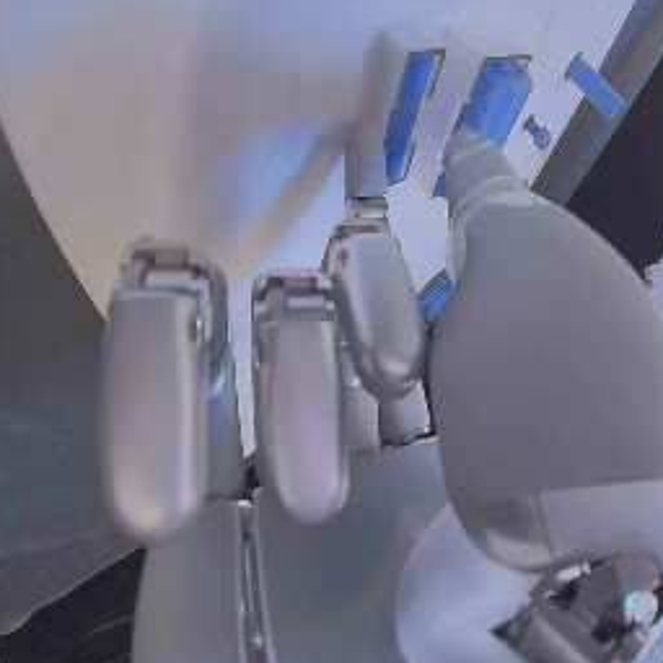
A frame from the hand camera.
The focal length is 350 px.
[request] Compute the depth of the spot at pixel (402, 58) in camera coordinates. Answer in cm. Round it. Format: JSON
[reply] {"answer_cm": 10}
[request] Compute the depth of the spot at pixel (242, 179) in camera coordinates. Answer in cm. Round it. Format: JSON
[reply] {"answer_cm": 11}
[request] distance from the spot at pixel (192, 60) to the spot at pixel (242, 179)? Answer in cm. Round it. Format: JSON
[reply] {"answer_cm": 4}
[request] how far away is the spot at pixel (123, 156) from the camera in this shot
Answer in cm. Round it. Format: JSON
[reply] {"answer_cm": 8}
[request] Say which is nearer to the lens: the spot at pixel (257, 221) or the spot at pixel (192, 60). Format: JSON
[reply] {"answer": "spot at pixel (192, 60)"}
[request] What is the direct line distance between the spot at pixel (402, 58) and the spot at pixel (123, 156)? Answer in cm. Round it. Format: JSON
[reply] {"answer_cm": 9}
[request] How far does the camera sit from the spot at pixel (190, 221)? Answer in cm. Round it. Format: JSON
[reply] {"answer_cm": 11}
